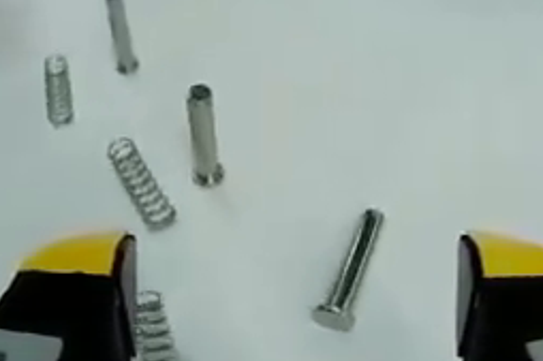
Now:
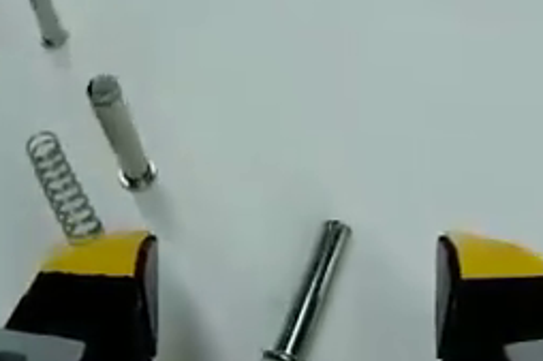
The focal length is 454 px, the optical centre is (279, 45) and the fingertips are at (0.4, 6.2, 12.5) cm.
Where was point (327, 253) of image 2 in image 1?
[366, 234]
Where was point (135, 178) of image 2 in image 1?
[206, 176]
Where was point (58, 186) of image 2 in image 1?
[137, 182]
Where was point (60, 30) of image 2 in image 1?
[132, 59]
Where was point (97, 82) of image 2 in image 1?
[192, 91]
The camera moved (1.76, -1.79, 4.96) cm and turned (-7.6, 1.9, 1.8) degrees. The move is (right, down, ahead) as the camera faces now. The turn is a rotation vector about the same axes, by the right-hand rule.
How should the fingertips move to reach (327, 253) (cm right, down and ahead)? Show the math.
Match in image 1: (366, 234)
Lens distortion: large, but it has little effect on this depth
Corrected for the turn = (366, 234) rotated by (7.6, -1.9, -1.8) degrees = (352, 163)
Shift in y = 163 − 253 = -90 px
Pixels from centre = 163 − 45 = 118 px
Depth = (focal length × move down − pixels from centre × move ahead) ÷ shift = (454 × (-1.79) − 118 × 4.96) ÷ (-90) = (-812.66 − 585.28) ÷ (-90) = -1397.94 ÷ (-90) = 15.5 cm
Right of the camera ≈ 1.8 cm
Down from the camera ≈ 7.7 cm
From the fingertips = (right, down, depth) − fingertips = (1.8, 7.7, 15.5) − (0.4, 6.2, 12.5) = (1.4, 1.5, 3.0) cm
Would closing now pinch that exact spot? no
